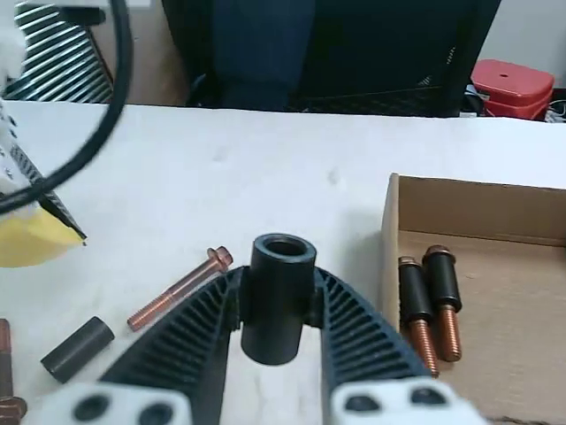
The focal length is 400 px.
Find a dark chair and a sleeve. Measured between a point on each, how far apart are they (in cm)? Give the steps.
Dark chair: at (266, 53), depth ≈ 52.3 cm
Sleeve: at (281, 302), depth ≈ 12.5 cm
Offset in the image plane ≈ 23.8 cm
Depth offset = 52.3 - 12.5 = 39.8 cm
Straight-line distance = √(offset in the image plane² + depth offset²) = √(23.8² + 39.8²) = 46.4 cm
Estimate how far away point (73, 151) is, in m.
0.44
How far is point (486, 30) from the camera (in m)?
0.65
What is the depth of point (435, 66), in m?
0.71
